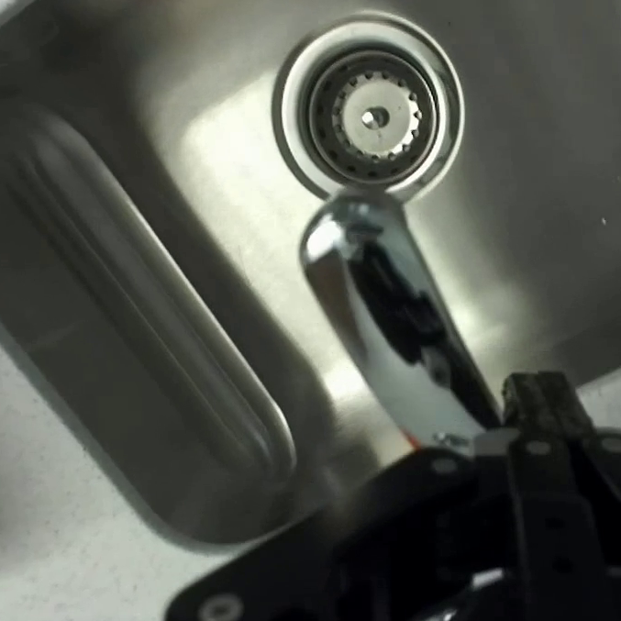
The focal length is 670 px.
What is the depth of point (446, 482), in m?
0.115
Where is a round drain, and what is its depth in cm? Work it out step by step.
Position in the image: (367, 102)
Endpoints: (278, 104), (460, 108)
Span in pixels = √((460 − 278)² + (108 − 104)²) = 182 px
Physical span ≈ 11.7 cm
Distance = focal length × physical span / span in pixels = 670 × 11.7 / 182 = 43.1 cm
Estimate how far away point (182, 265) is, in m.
0.452
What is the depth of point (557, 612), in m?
0.078
